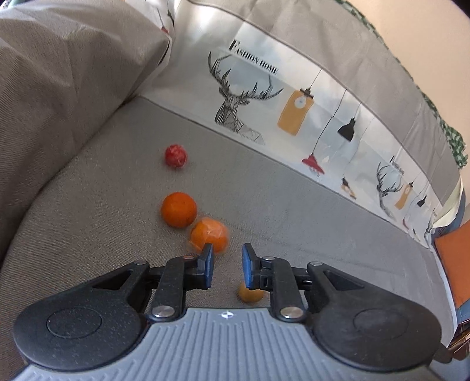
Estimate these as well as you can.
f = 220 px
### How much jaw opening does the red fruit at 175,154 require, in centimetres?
Around 3.0 centimetres across.

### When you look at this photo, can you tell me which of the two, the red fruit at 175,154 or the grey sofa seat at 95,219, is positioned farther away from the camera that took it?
The red fruit, by depth.

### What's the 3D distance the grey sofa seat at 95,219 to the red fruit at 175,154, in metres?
My estimate is 0.135 metres.

